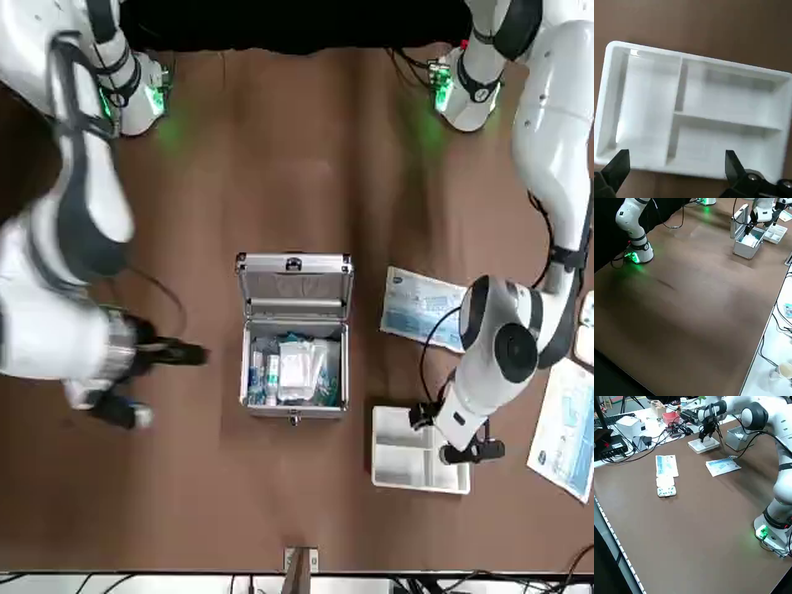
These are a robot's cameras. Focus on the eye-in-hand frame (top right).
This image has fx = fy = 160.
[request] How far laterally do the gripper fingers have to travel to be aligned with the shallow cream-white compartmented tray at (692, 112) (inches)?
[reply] Probably 0.6 in right.
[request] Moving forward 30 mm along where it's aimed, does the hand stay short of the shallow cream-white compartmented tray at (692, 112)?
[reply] Yes.
